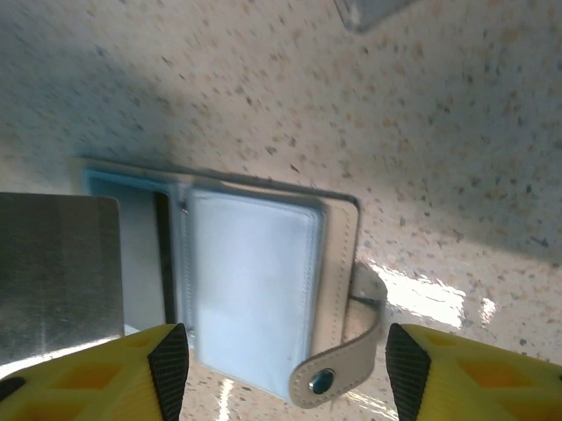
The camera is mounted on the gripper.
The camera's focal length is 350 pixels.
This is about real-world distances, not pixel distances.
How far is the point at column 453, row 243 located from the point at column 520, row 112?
46 mm

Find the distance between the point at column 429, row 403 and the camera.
68 mm

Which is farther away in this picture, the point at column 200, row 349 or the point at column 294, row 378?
the point at column 200, row 349

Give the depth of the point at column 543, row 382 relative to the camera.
61 mm

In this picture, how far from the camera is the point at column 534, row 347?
118 mm

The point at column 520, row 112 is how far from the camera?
100 mm

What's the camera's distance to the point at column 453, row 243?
119 mm

